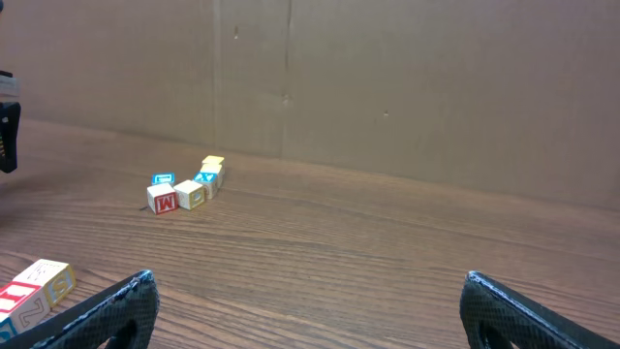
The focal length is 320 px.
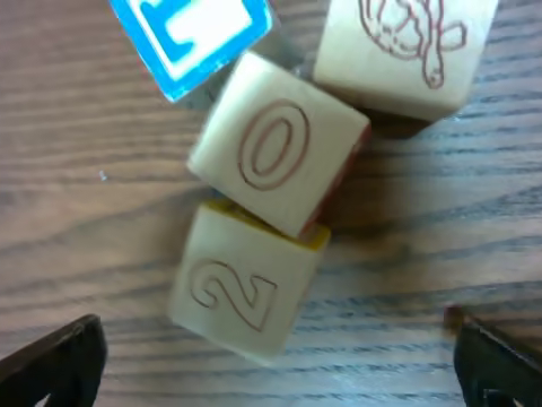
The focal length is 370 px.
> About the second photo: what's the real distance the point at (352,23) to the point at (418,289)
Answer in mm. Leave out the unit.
73
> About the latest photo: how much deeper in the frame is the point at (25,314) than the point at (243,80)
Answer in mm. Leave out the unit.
65
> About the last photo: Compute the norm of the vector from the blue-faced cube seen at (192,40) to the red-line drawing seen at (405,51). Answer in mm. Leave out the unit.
44
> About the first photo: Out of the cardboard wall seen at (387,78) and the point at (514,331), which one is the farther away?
cardboard wall seen at (387,78)
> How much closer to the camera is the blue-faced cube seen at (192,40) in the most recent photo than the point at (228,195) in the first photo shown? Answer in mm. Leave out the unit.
423
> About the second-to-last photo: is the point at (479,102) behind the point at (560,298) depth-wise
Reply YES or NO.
YES
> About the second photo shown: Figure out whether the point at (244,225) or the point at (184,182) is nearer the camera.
point at (244,225)
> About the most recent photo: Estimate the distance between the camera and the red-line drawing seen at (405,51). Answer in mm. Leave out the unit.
70
